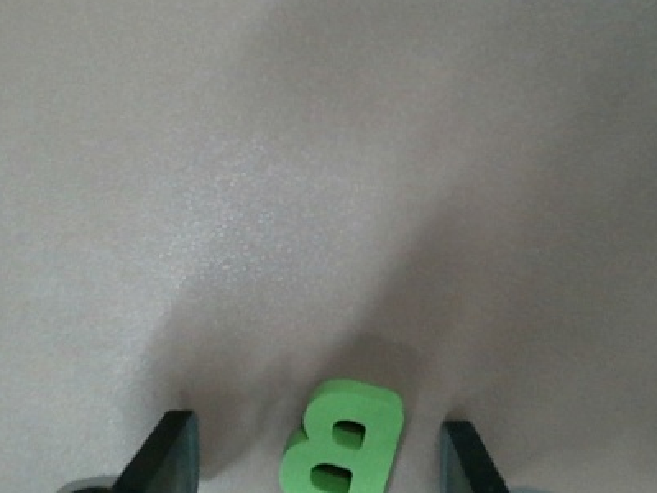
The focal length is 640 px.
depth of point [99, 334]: 15.8 cm
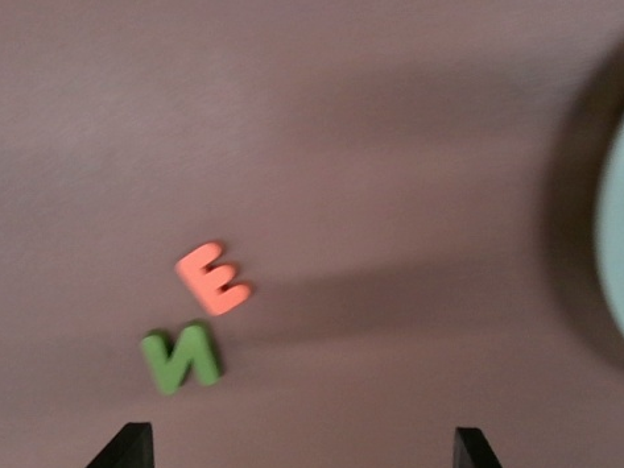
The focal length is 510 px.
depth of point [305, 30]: 21.9 cm
